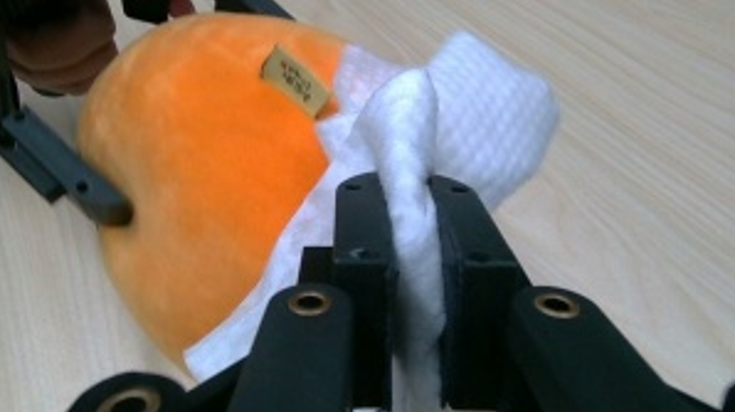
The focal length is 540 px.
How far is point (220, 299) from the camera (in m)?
0.129
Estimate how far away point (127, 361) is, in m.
0.203
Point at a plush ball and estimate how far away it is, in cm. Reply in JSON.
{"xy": [196, 136], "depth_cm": 13.9}
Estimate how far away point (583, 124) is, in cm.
27.5
